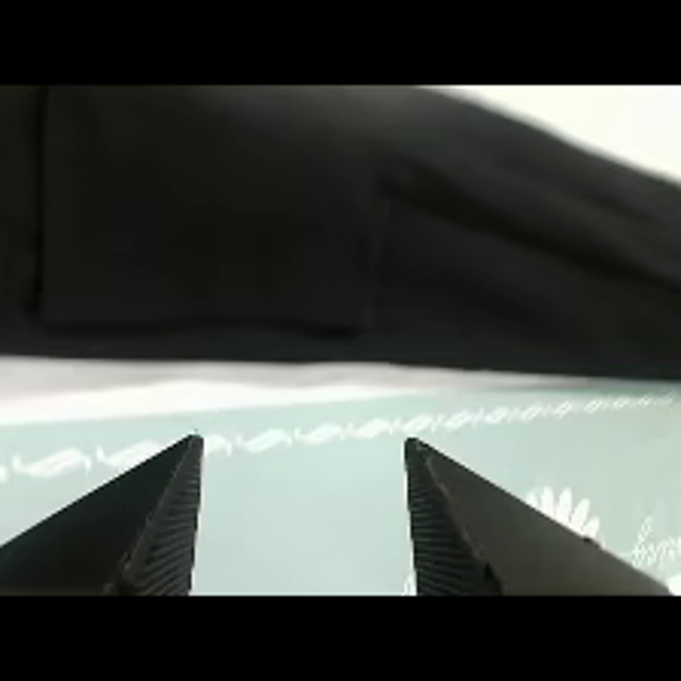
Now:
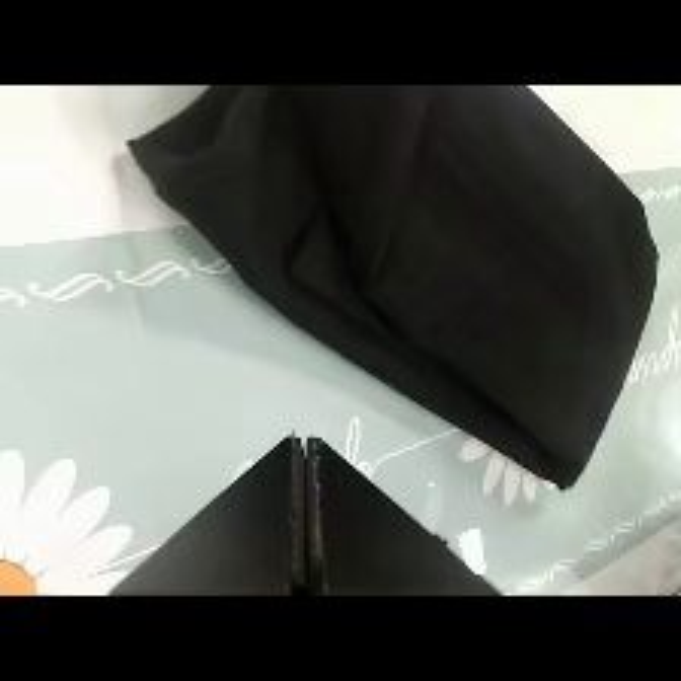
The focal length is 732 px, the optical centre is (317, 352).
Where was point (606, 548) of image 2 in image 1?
out of view
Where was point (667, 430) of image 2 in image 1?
out of view
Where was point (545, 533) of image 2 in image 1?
out of view
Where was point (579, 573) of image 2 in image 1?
out of view
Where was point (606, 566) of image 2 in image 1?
out of view
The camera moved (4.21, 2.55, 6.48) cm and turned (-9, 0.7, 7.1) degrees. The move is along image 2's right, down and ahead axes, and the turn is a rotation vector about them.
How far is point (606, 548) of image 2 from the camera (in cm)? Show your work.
Same point in image 1: out of view, so can't triangulate
Depth by eye ≈ 49.5 cm
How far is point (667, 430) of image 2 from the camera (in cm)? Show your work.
Same point in image 1: out of view, so can't triangulate
Depth by eye ≈ 53.9 cm
